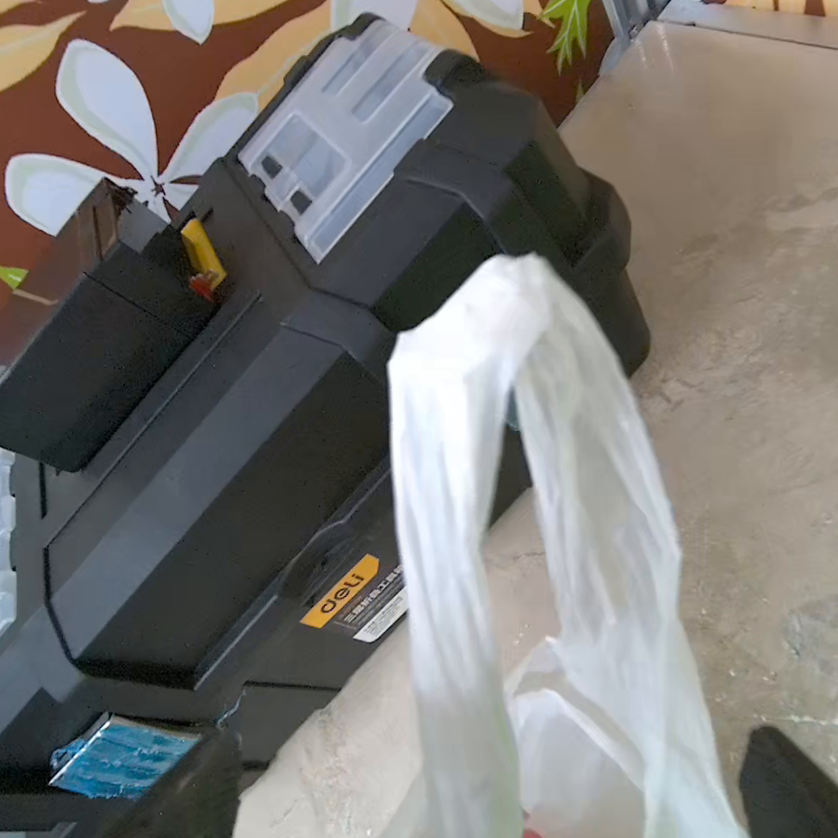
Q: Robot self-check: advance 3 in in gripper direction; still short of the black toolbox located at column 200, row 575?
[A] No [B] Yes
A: B
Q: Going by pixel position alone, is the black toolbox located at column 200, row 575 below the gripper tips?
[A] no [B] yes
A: A
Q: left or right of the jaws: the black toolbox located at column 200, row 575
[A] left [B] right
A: A
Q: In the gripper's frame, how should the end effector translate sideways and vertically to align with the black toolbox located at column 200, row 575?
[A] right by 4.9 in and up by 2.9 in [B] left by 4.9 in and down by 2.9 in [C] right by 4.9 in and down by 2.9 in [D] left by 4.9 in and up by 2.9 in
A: B
